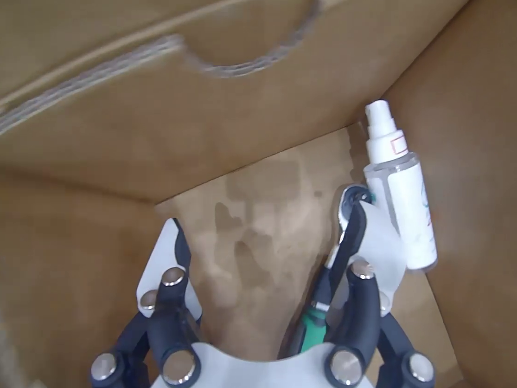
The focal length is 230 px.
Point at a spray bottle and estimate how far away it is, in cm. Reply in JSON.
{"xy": [402, 205], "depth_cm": 16.1}
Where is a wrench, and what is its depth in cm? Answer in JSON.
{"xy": [352, 224], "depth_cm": 10.2}
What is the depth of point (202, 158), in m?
0.15
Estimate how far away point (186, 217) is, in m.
0.21
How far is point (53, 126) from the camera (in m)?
0.07
